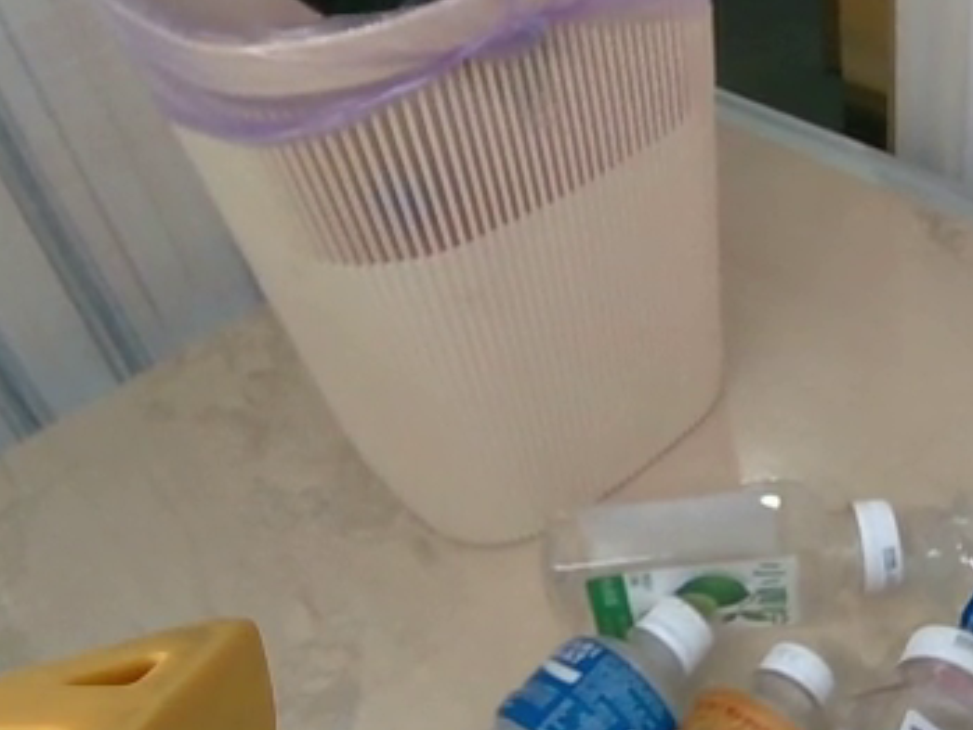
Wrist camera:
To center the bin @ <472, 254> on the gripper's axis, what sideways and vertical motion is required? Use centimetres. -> Go 7.0 centimetres to the left and 12.2 centimetres down.
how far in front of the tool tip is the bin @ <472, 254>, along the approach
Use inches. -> 13.1 inches ahead.
